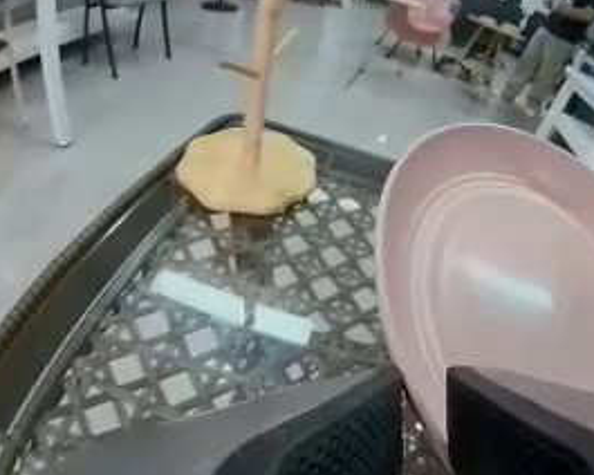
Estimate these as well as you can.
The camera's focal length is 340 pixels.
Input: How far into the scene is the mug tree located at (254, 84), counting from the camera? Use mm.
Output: It's roughly 327 mm from the lens.
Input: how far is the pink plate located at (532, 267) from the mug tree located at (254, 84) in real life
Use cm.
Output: 29.7 cm or so.
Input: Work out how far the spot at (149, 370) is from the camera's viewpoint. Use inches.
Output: It's 9.9 in away.
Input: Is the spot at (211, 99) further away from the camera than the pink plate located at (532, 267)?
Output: Yes.
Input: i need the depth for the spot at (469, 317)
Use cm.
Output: The depth is 13.3 cm.
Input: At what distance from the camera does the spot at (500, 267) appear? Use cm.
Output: Roughly 14.3 cm from the viewpoint.
